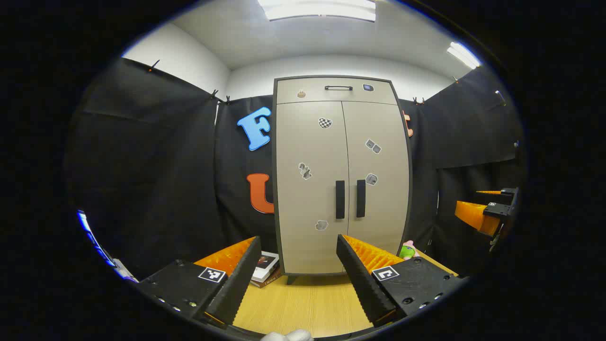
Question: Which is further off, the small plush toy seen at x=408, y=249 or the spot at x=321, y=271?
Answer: The small plush toy seen at x=408, y=249 is the more distant one.

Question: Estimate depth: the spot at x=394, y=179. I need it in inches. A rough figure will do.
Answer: I'd estimate 19 inches.

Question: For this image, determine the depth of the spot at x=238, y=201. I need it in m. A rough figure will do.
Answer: About 0.95 metres from the camera.

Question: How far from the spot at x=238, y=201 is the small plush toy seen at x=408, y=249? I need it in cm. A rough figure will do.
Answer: I get 113 centimetres.

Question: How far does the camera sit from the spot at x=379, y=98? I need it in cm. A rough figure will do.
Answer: Roughly 49 centimetres from the viewpoint.

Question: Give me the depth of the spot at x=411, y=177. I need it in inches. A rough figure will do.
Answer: Roughly 18 inches from the viewpoint.

